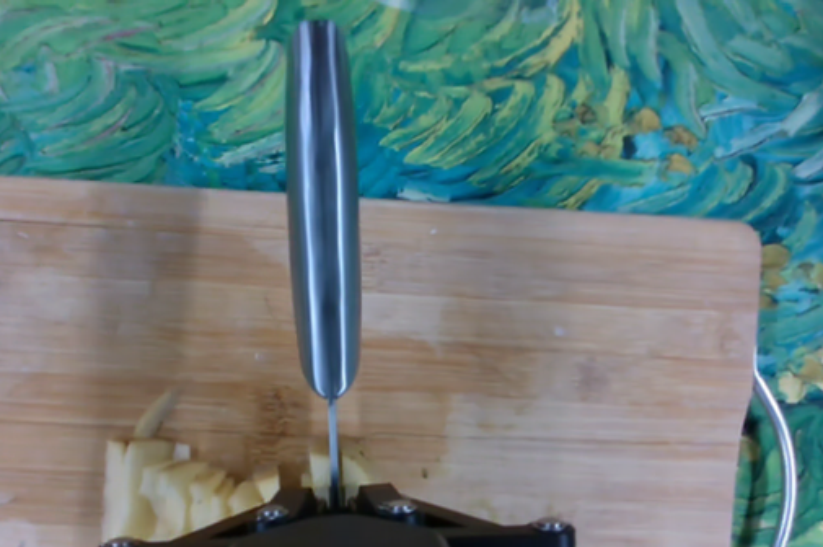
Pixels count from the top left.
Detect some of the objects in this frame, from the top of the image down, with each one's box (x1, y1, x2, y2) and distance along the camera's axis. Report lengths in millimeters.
1. sliced potato piece: [134, 391, 179, 438], 302 mm
2. sliced potato piece: [103, 440, 173, 540], 291 mm
3. sliced potato piece: [251, 466, 280, 503], 290 mm
4. sliced potato piece: [189, 469, 227, 531], 286 mm
5. sliced potato piece: [207, 477, 235, 526], 282 mm
6. sliced potato piece: [228, 480, 264, 514], 283 mm

